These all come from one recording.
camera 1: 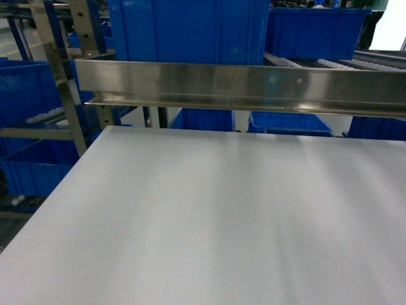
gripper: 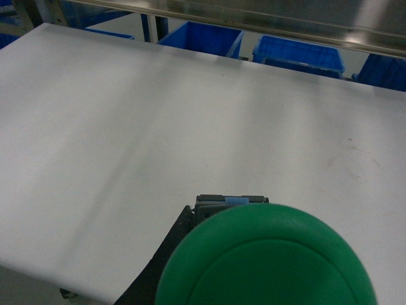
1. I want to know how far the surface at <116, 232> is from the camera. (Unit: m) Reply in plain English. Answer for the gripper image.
About 0.298 meters from the camera.
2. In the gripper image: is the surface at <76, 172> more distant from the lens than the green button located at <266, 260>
yes
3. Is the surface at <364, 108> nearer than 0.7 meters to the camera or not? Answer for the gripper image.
yes
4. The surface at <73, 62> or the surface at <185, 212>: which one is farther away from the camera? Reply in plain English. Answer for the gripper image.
I'd go with the surface at <73, 62>.
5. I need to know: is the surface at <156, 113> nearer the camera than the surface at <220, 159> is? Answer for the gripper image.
no
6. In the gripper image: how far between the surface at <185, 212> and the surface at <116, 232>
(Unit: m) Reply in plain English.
Just about 0.233 meters.
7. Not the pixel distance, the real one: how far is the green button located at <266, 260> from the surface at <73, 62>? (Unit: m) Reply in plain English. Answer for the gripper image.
roughly 0.604 meters
